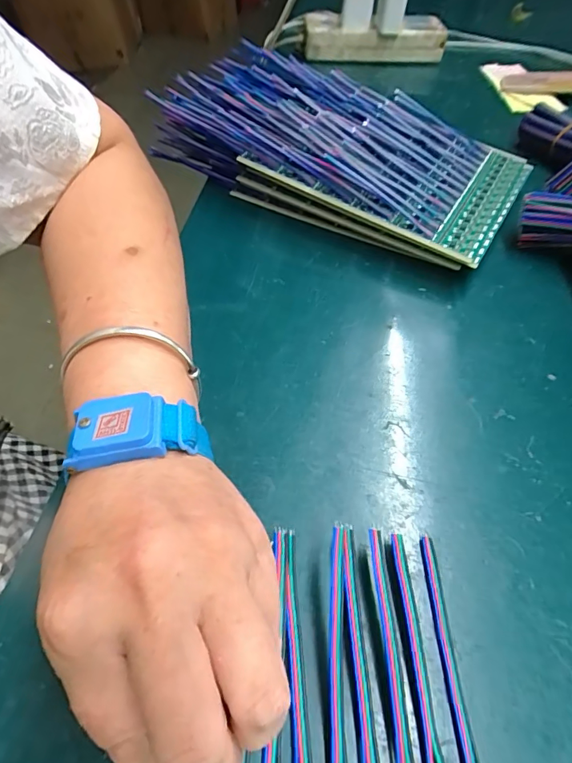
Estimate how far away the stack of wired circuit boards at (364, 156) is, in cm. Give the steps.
Opposite edges: (146, 92), (510, 210)
Actual size ≈ 33.5 cm
Apparent size = √((510 − 146)² + (210 − 92)²) = 383 px
Focal length ≈ 430 px
Distance from the camera = focal length × actual size ÷ apparent size = 430 × 33.5 ÷ 383 = 37.6 cm
